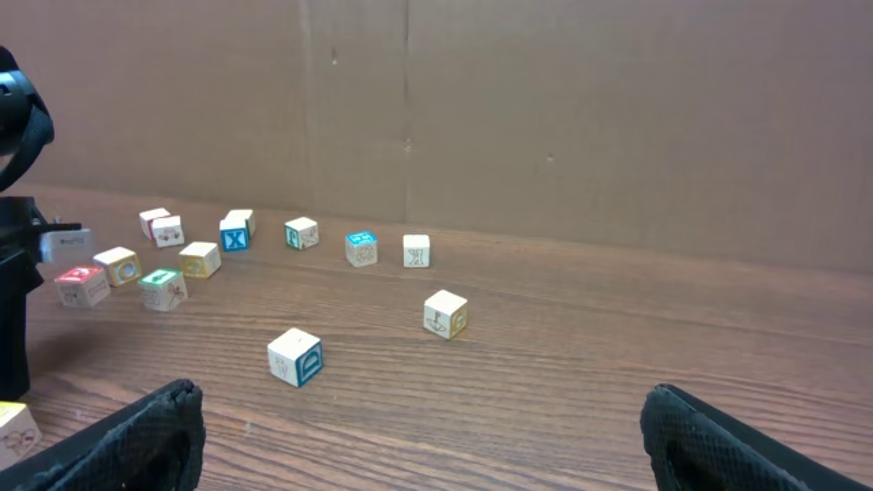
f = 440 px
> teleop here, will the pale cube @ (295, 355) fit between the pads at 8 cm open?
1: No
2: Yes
2
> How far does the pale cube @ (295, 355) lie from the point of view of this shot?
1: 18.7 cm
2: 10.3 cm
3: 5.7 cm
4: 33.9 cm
4
